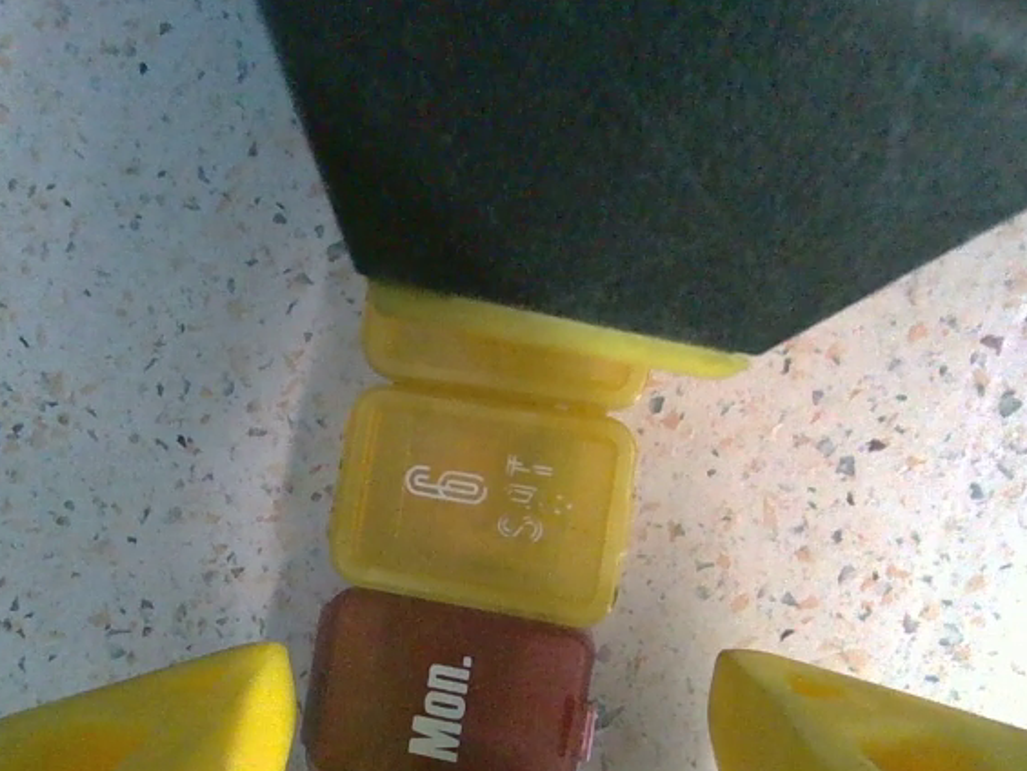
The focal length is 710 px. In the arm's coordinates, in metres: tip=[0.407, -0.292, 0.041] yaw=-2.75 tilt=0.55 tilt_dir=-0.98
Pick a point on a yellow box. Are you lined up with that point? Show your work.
Yellow box: at (486, 510)
Where the gripper would land: (502, 678)
Error right in the picture ≈ -0.001 m
Error up in the picture ≈ 0.023 m
Picture right, in the arm's axes = (cos(yaw), sin(yaw)) = (cos(-2.75), sin(-2.75)) = (-0.924, -0.382)
Picture up, in the arm's axes = (-sin(yaw), cos(yaw)) = (0.382, -0.924)
Move = error right × picture right + error up × picture up = -0.001 × (-0.924, -0.382) + 0.023 × (0.382, -0.924) = (0.010, -0.021) m
New position = tip + move = (0.407, -0.292) + (0.010, -0.021) = (0.417, -0.313) m
Length of the move = √(0.010² + (-0.021)²) = 0.023 m
Lined up (within 0.02 m)? 0.023 ≥ 0.02, so no
